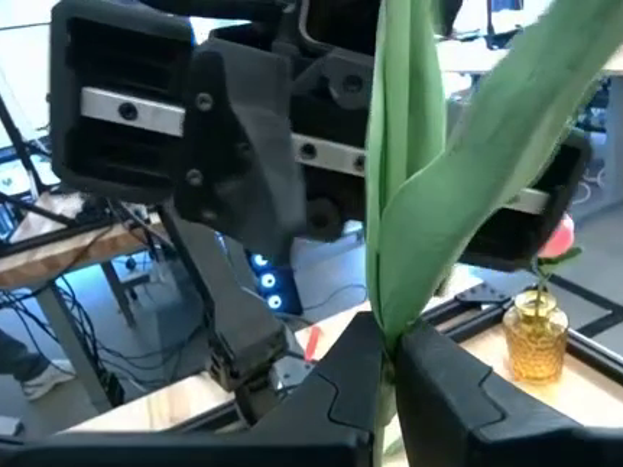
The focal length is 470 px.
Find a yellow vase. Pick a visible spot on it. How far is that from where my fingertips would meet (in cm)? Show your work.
Where the fingertips would meet: at (395, 335), depth: about 10.9 cm
Yellow vase: at (534, 318), depth: about 53.5 cm
Forward = object depth - fingertip depth = 53.5 - 10.9 = 42.6 cm
Right of the fingertips: about 20.0 cm
Down from the fingertips: about 5.4 cm
Distance = sqrt(forward^2 + right^2 + down^2) = sqrt(42.6^2 + 20.0^2 + 5.4^2) = 47.4 cm
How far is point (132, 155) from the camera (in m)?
0.165
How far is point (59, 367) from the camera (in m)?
2.184
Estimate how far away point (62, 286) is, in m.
1.517
